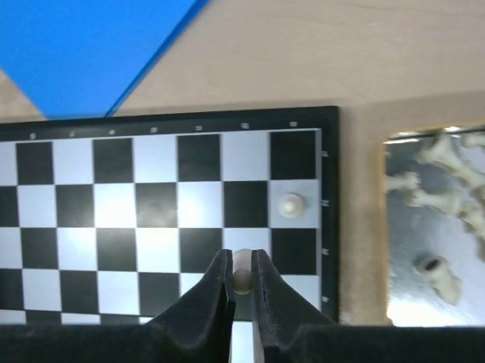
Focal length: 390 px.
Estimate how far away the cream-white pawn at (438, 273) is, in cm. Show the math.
Real span ~ 3.4 cm
Edge pixels: (424, 258), (460, 296)
Span in the image = sqrt((460 - 424)**2 + (296 - 258)**2) = 52 px
Depth = focal length * real span / span in the image = 390 * 3.4 / 52 = 25.5 cm
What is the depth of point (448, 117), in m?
0.247
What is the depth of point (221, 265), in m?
0.123
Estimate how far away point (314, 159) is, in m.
0.247
